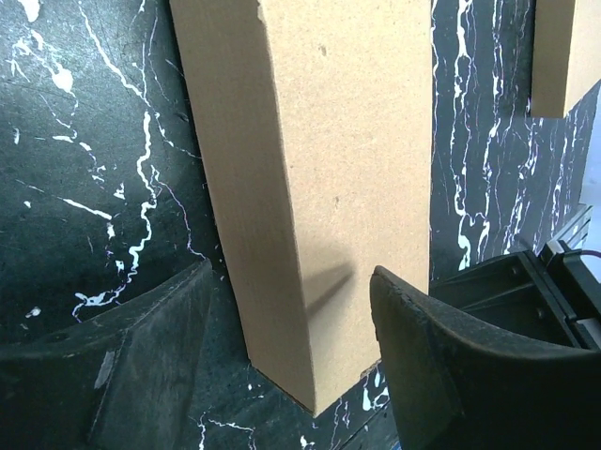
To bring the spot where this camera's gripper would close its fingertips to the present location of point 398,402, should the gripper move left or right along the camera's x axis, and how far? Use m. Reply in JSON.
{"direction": "right", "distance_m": 0.033}

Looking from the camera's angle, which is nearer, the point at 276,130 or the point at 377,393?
the point at 276,130

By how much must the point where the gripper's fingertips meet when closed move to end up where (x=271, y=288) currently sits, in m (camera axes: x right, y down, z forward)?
(-0.007, 0.006, 0.003)

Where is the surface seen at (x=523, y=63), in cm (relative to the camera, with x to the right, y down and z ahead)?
(21.5, -15.4, 34.1)

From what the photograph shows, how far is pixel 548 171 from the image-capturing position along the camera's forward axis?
458mm

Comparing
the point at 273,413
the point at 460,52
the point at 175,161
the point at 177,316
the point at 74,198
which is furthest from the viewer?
the point at 460,52

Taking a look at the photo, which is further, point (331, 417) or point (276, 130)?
point (331, 417)

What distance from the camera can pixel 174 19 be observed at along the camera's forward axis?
0.443 ft

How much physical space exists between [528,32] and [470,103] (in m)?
0.11

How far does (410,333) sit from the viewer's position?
9.8cm

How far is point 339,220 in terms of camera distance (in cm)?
14.1

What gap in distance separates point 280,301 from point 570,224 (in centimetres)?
63.0

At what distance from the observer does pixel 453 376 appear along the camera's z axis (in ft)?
0.24

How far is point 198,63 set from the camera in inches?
5.22

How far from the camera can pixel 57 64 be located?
0.389 ft

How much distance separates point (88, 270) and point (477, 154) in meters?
0.31

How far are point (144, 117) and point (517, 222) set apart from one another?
1.413ft

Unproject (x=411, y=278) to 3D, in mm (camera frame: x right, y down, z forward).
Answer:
(60, 26, 188)

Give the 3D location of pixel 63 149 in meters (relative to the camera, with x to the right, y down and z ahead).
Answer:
(-0.079, -0.027, 0.125)

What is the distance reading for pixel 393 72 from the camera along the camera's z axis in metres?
0.14

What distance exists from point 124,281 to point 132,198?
34mm

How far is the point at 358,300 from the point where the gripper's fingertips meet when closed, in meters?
0.04

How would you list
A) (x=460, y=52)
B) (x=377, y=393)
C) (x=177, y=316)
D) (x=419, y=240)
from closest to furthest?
(x=177, y=316), (x=419, y=240), (x=460, y=52), (x=377, y=393)

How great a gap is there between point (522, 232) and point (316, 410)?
39.8 cm

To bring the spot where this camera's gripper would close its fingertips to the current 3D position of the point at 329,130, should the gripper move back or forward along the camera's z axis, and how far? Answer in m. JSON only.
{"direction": "back", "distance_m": 0.023}

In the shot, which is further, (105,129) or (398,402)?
(105,129)

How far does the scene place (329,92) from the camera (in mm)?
123
